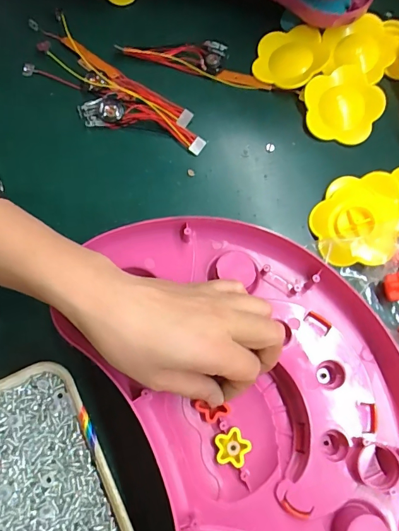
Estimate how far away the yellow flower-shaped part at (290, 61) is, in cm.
42.6
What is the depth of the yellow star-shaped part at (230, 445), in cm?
29.5
